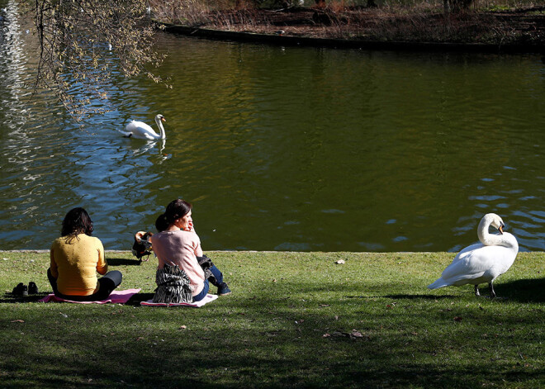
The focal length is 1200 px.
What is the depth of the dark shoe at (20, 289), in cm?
1562.5
